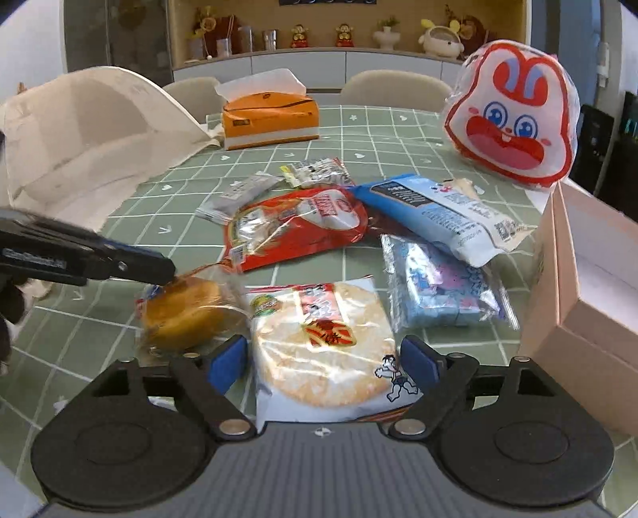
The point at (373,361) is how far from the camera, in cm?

12.7 cm

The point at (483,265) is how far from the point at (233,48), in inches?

61.3 in

